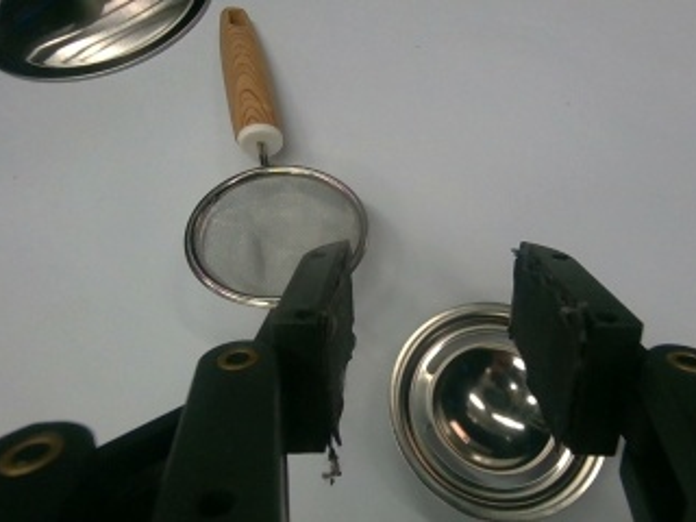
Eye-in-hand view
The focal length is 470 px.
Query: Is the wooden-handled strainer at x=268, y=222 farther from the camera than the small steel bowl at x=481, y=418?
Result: Yes.
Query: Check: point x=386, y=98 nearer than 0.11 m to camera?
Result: No.
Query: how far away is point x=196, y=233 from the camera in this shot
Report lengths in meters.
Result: It's roughly 0.194 m from the lens.
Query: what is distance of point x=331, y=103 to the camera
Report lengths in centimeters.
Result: I'd estimate 25.2 cm.
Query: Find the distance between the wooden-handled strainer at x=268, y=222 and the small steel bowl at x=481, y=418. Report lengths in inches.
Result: It's about 4.6 in.
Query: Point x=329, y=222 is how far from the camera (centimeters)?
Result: Approximately 20.5 cm.
